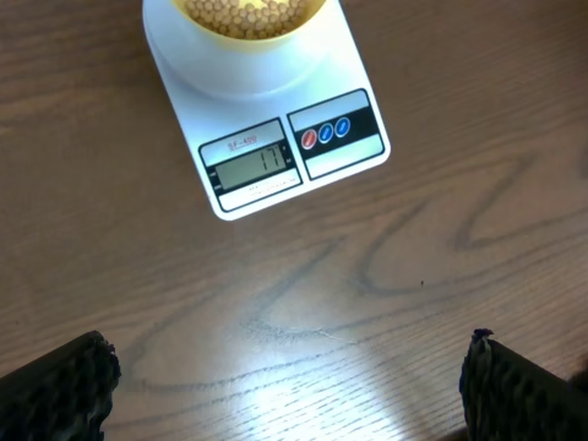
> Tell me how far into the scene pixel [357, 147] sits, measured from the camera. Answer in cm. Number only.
32.0
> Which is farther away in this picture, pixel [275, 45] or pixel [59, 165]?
pixel [59, 165]
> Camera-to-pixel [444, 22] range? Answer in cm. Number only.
34.8
